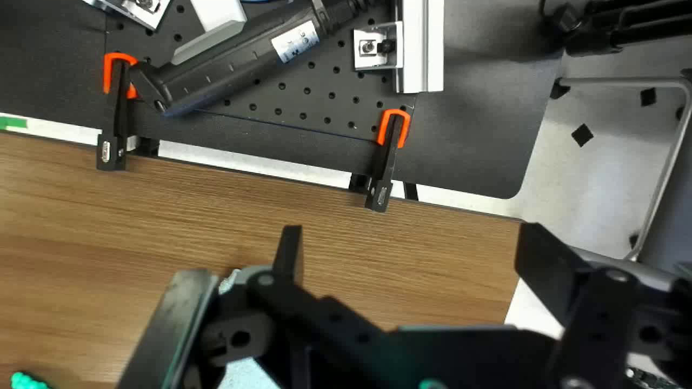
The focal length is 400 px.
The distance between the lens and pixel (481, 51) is 41.4 cm.
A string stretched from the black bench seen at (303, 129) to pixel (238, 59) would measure 10.3 cm.
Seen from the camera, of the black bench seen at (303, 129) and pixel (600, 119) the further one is pixel (600, 119).
